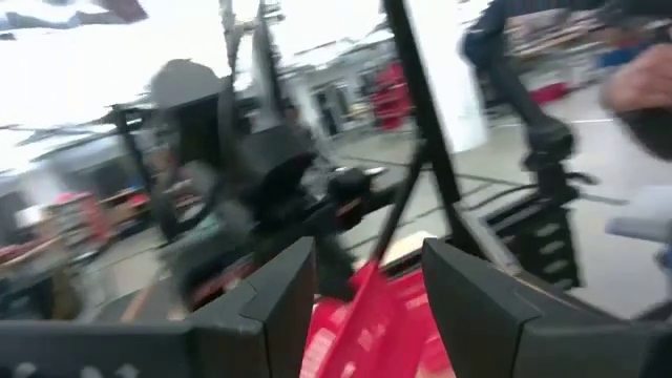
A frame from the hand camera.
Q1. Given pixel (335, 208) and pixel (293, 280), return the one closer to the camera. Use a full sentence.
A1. In this photo, of pixel (335, 208) and pixel (293, 280), the one closer to the camera is pixel (293, 280).

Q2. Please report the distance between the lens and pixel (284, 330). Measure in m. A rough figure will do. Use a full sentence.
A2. In camera coordinates, pixel (284, 330) has a depth of 0.07 m.

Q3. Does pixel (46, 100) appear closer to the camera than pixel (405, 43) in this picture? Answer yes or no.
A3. No

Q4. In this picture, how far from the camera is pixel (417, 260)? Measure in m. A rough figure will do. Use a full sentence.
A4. The distance between the camera and pixel (417, 260) comes out to 0.66 m.

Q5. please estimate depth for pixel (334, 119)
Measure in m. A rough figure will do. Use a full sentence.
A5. Relative to the camera, pixel (334, 119) sits at a depth of 4.78 m.

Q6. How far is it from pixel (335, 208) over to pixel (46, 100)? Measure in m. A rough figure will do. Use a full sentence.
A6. Pixel (335, 208) and pixel (46, 100) are 4.62 m apart.

